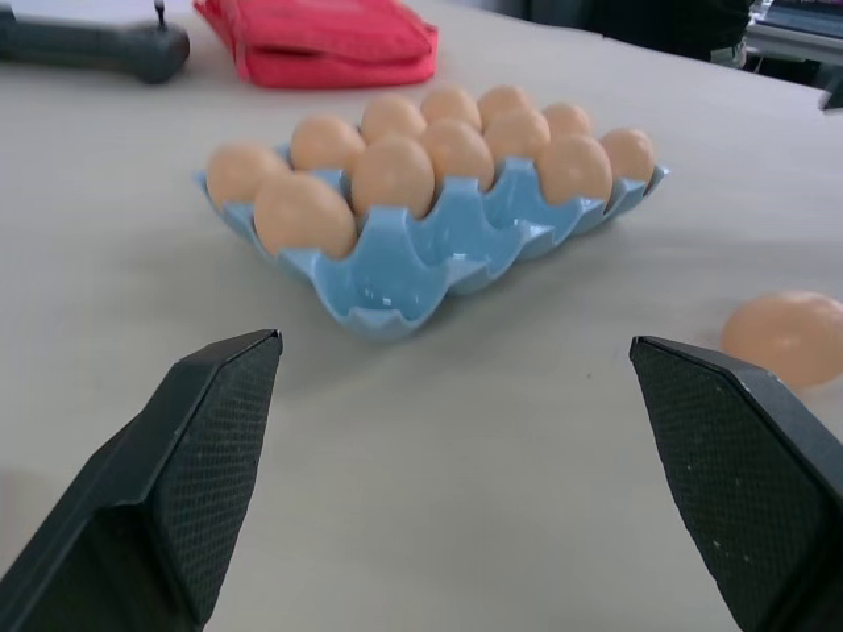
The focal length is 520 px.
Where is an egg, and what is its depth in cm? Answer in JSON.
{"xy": [393, 171], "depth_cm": 22.2}
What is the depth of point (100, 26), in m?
0.45
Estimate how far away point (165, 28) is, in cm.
45.8
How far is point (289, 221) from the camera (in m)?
0.20
